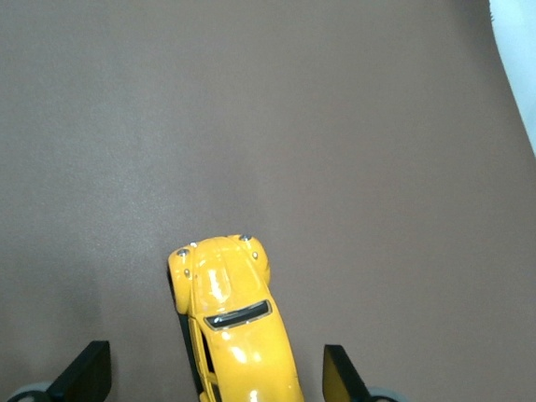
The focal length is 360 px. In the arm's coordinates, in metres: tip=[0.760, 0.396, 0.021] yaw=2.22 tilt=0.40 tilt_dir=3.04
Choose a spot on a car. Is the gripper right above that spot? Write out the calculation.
Car: pixel (238, 345)
Where the gripper would land: (217, 364)
Gap right in the image ≈ 0.004 m
Gap up in the image ≈ 0.011 m
Image right, in the arm's axes = (cos(yaw), sin(yaw)) = (cos(2.22), sin(2.22)) = (-0.605, 0.797)
Image up, in the arm's axes = (-sin(yaw), cos(yaw)) = (-0.797, -0.605)
Move = gap right * image right + gap up * image up = 0.004 * (-0.605, 0.797) + 0.011 * (-0.797, -0.605) = (-0.011, -0.003) m
Goal = tip + move = (0.760, 0.396) + (-0.011, -0.003) = (0.749, 0.393) m
Length of the move = sqrt((-0.011)^2 + (-0.003)^2) = 0.011 m
Lined up (within 0.02 m)? 0.011 < 0.02, so yes
